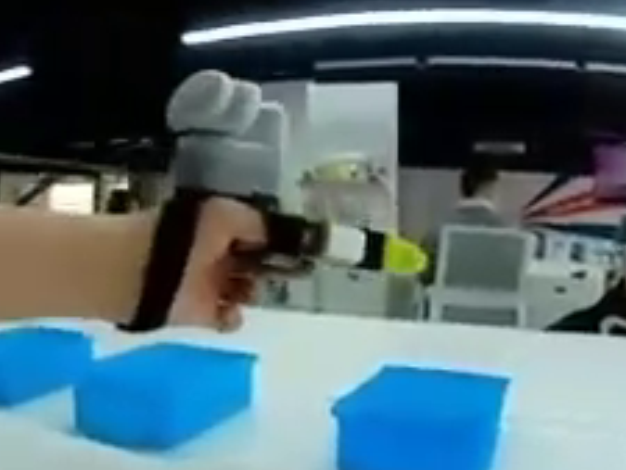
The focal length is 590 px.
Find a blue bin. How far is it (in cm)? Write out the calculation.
Pixel: (418, 432)
Endpoints: (336, 425), (497, 439)
Apparent size = sqrt((497 - 336)**2 + (439 - 425)**2) = 162 px
Real size ~ 11.8 cm
Distance from the camera = focal length * real size / apparent size = 590 * 11.8 / 162 = 43.0 cm
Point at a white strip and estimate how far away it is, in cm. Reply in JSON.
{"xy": [407, 15], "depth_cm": 352.7}
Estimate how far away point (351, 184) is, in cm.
428.3
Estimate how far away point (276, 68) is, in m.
4.785
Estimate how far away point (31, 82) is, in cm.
446.0
